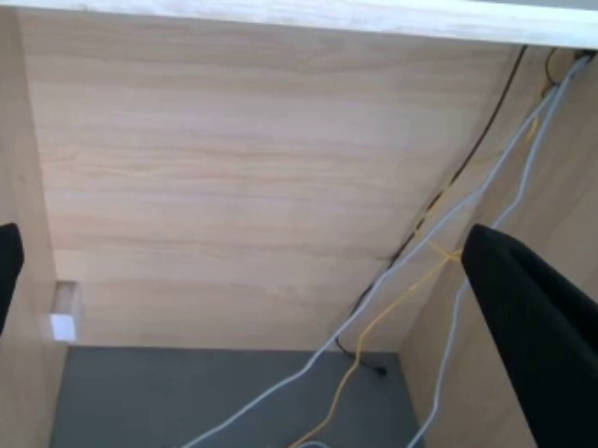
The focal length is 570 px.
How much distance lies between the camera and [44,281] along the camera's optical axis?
0.963 meters

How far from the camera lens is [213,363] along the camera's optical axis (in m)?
1.284

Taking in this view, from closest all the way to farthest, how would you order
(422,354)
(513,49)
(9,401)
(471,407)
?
(9,401) → (513,49) → (471,407) → (422,354)

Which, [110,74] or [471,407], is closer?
[110,74]

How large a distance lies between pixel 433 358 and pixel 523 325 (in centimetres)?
119.9

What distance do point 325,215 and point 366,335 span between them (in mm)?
396

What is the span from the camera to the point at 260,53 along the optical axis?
2.777 ft

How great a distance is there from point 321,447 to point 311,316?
278 mm

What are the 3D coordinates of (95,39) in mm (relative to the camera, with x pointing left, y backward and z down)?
(278, -775, -254)

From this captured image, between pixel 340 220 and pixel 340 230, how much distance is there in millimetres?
27

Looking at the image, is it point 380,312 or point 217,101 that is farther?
point 380,312

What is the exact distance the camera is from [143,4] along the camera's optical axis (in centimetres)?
20.2

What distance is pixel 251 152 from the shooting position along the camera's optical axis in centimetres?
95.9

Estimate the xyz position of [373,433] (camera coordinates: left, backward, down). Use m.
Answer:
(-0.163, -1.255, 0.457)

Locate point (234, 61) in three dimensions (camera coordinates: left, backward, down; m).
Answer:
(0.093, -0.847, -0.233)

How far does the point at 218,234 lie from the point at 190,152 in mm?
193

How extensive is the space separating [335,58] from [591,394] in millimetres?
832

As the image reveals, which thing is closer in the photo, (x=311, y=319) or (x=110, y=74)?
(x=110, y=74)

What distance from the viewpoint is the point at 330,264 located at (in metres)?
1.178

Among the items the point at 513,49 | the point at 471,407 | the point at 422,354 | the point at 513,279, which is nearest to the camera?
the point at 513,279

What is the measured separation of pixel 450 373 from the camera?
1187mm

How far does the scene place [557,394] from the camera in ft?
0.324

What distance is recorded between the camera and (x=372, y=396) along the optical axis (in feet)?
4.306
